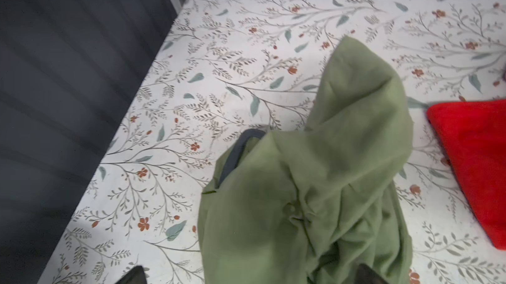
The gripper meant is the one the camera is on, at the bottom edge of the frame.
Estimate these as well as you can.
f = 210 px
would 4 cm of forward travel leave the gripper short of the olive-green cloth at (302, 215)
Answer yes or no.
Yes.
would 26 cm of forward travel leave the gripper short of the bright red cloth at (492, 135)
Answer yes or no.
No.
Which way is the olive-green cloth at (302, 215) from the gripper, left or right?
right
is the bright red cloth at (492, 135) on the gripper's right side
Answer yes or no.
Yes.
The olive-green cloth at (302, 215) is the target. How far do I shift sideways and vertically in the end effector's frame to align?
Right: 4.8 cm and down: 3.6 cm.
